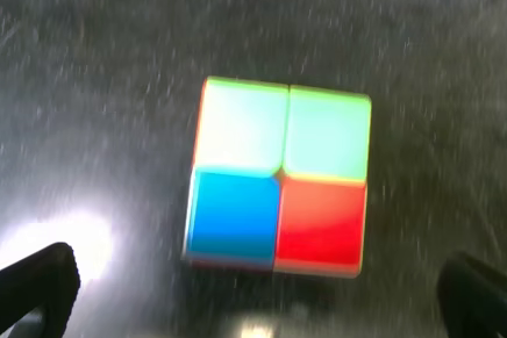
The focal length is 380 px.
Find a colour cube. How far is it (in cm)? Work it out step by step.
Position in the image: (277, 200)
Edge pixels: (271, 268), (289, 86)
Span in pixels = √((289 - 271)² + (268 - 86)²) = 183 px
True span ≈ 5.3 cm
Depth = focal length × true span / span in pixels = 380 × 5.3 / 183 = 11.0 cm
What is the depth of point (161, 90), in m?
0.161
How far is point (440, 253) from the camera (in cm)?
16.1
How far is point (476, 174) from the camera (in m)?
0.167
